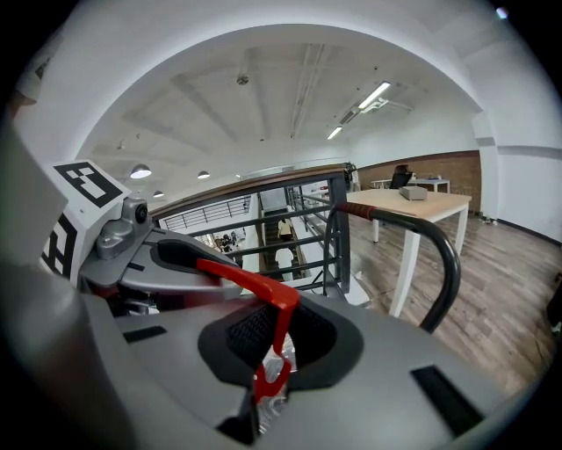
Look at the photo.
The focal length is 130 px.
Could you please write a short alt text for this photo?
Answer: A fisheye view from a gripper shows a bright indoor space with a metal railing, a stairway and a wooden-topped table.
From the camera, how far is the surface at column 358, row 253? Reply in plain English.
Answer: 5.3 feet.
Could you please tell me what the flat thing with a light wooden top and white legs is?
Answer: A table
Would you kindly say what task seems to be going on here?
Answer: The gripper seems to be carried around an upper floor near a stairway, though the exact task isn't clear.
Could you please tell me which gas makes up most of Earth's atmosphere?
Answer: Nitrogen
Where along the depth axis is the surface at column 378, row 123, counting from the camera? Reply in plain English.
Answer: About 11.8 feet.
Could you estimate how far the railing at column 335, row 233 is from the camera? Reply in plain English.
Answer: Somewhere near 2.6 feet.
